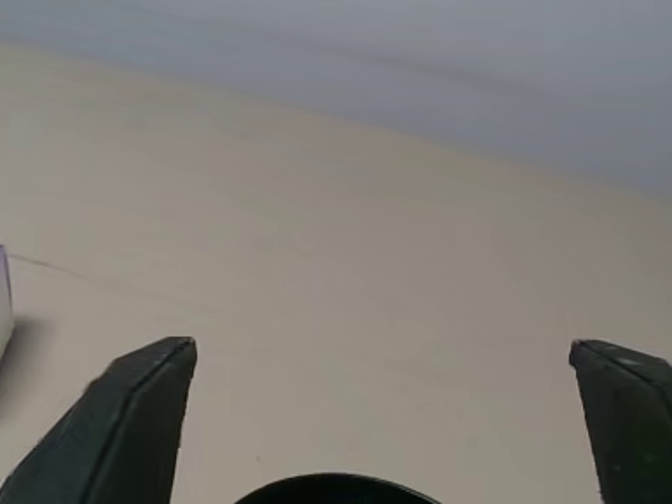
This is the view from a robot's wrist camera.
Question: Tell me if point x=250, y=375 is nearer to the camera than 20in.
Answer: yes

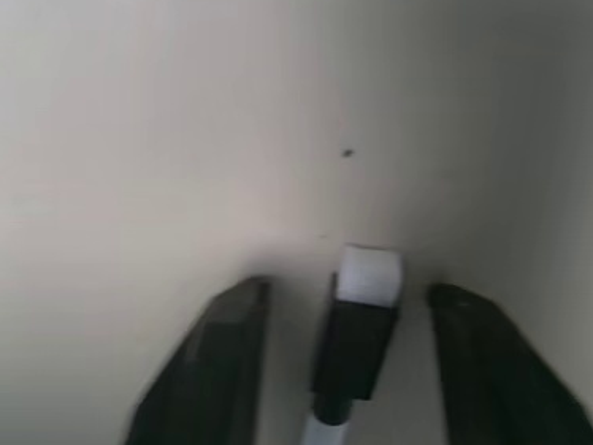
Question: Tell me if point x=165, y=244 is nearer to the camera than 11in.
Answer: yes

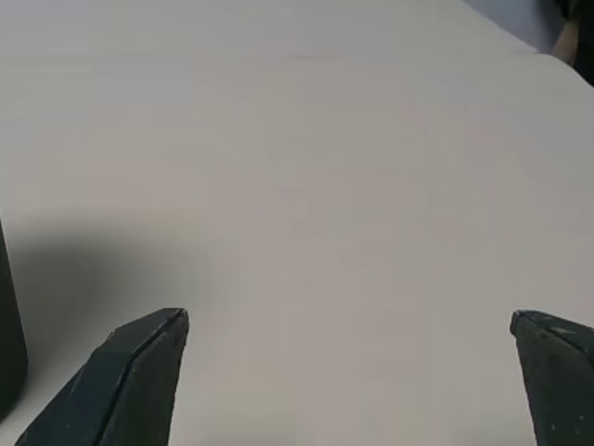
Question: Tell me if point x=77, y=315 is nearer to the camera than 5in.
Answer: no

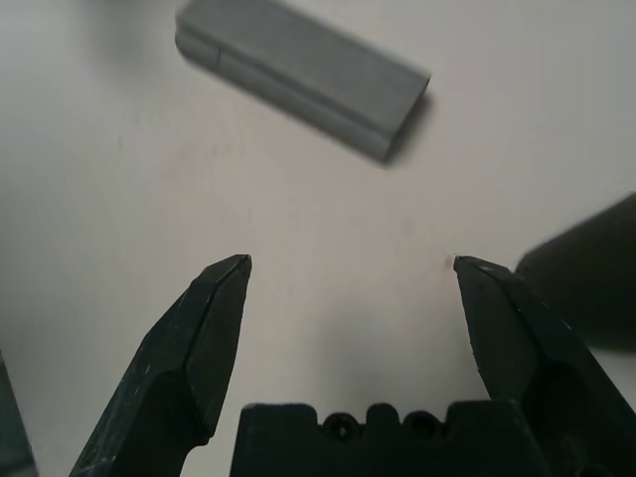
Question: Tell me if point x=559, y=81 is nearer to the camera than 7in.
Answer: no

